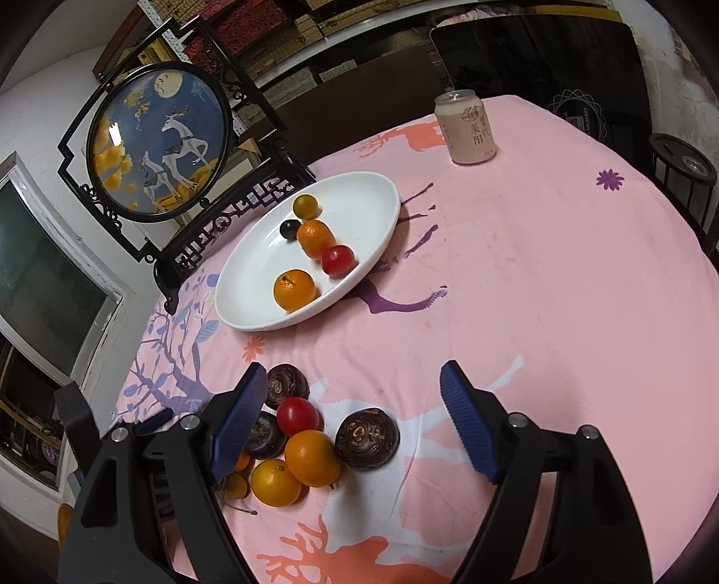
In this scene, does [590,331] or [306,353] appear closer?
[590,331]

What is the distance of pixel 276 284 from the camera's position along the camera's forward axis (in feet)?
0.831

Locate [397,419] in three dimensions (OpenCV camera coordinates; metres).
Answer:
(0.028, 0.083, 0.168)

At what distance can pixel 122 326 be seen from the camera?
3.198 ft

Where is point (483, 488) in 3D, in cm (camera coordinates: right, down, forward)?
(7.1, 10.9, 11.3)

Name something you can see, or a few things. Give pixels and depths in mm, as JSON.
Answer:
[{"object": "black-framed round deer screen", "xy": [157, 144], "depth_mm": 343}, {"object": "dark fruit", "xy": [367, 438], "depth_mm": 150}, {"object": "pink drink can", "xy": [465, 128], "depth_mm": 266}, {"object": "white oval plate", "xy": [373, 198], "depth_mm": 326}]

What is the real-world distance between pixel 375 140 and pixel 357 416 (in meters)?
0.514

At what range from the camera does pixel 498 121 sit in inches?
13.53

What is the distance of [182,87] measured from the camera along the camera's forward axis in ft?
0.990

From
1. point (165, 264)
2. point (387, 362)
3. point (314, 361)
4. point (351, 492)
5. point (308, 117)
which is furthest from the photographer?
point (308, 117)

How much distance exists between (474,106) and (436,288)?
0.742 feet

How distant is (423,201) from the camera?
298 mm

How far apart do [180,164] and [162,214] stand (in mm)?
103

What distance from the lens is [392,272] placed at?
0.826 feet

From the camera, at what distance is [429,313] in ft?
0.682

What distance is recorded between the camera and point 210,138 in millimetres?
380

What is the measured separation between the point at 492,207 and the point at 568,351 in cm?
16.2

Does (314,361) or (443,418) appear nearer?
(443,418)
